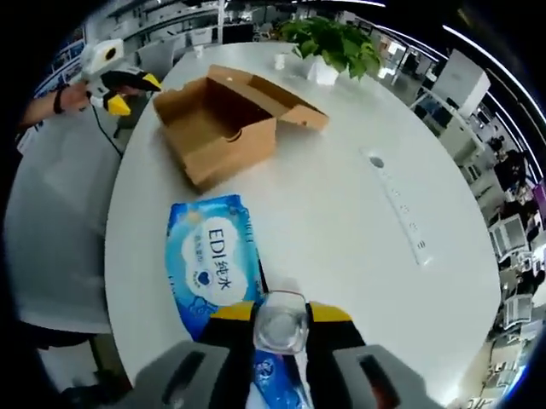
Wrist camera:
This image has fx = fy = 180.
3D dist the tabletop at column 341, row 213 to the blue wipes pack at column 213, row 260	21.1 centimetres
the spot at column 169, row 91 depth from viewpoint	28.5 centimetres
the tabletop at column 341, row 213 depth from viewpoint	29.0 centimetres
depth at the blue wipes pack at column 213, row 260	19.7 centimetres
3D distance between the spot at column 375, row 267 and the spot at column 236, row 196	24.0 centimetres
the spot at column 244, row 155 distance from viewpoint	27.0 centimetres
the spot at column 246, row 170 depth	30.5 centimetres
